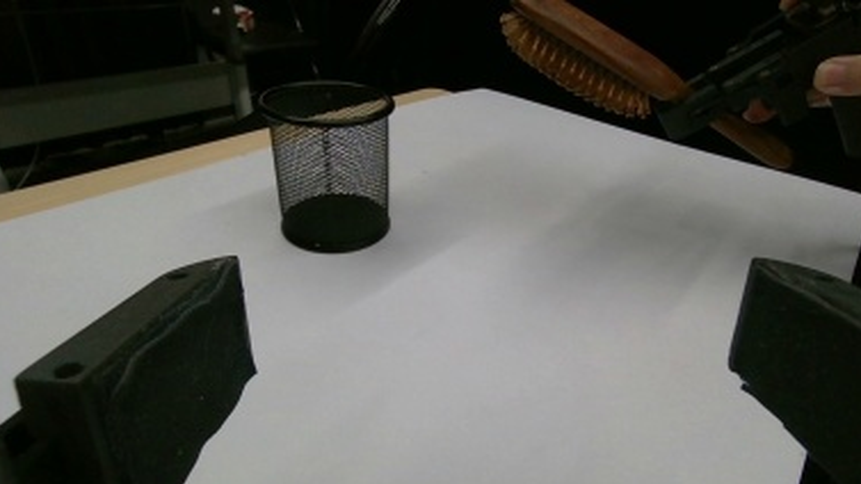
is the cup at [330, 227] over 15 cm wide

no

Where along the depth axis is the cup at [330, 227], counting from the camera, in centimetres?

34.8 cm

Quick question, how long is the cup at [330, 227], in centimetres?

12.7 cm

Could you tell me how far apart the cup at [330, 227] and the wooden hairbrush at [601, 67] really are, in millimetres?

217 mm

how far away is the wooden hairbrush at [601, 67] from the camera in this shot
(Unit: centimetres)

33.5 cm

